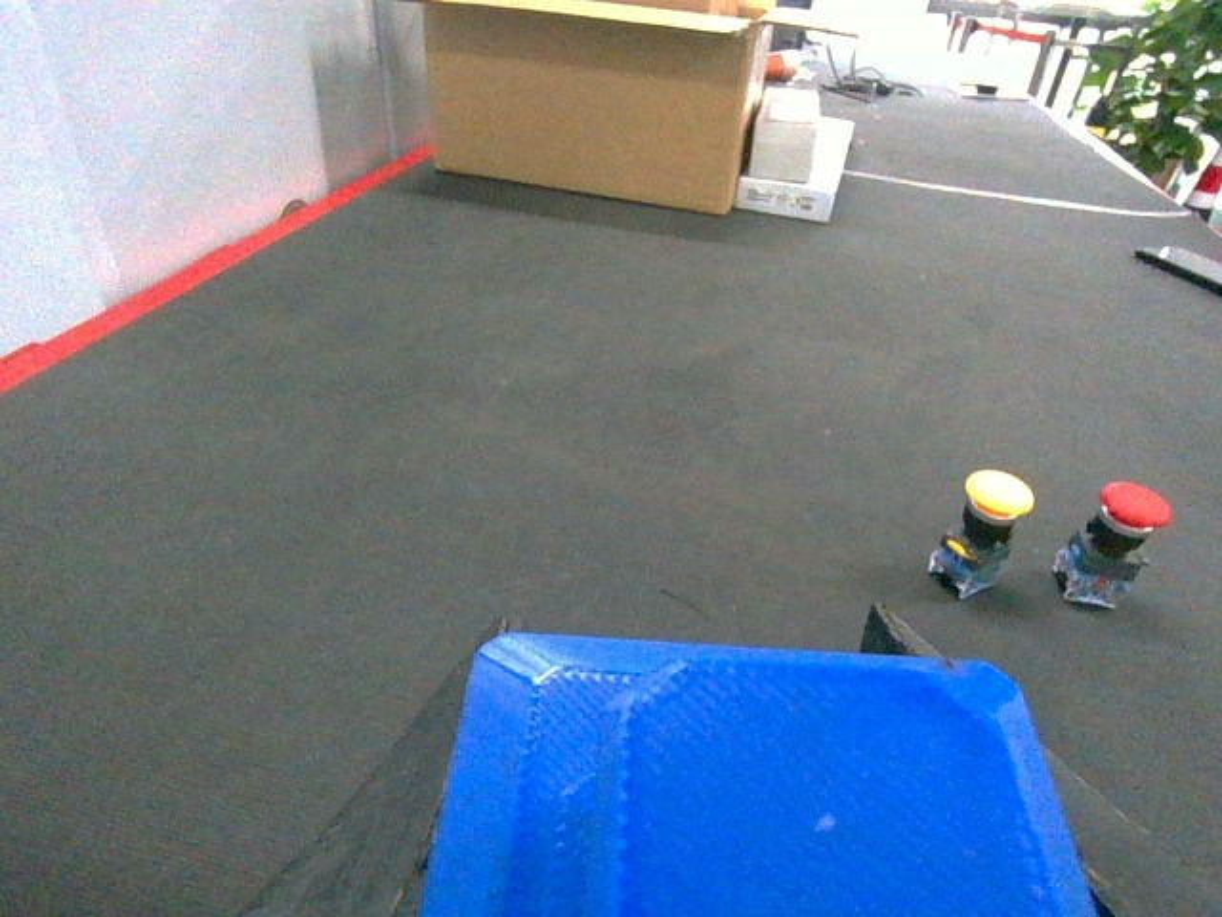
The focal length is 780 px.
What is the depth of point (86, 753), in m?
0.372
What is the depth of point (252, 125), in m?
0.904
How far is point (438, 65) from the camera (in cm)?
107.5
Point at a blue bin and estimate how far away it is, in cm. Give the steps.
Position in the image: (634, 778)
Edges: (449, 775), (1049, 775)
Apparent span = 1049 - 449 = 600 px
Real span ~ 4.9 cm
Distance from the camera = focal length * real span / apparent span = 780 * 4.9 / 600 = 6.4 cm
